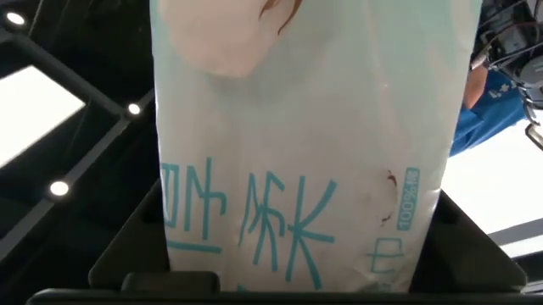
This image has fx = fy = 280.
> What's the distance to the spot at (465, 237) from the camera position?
Along the camera's viewing axis, the spot at (465, 237) is 7.4 cm out.
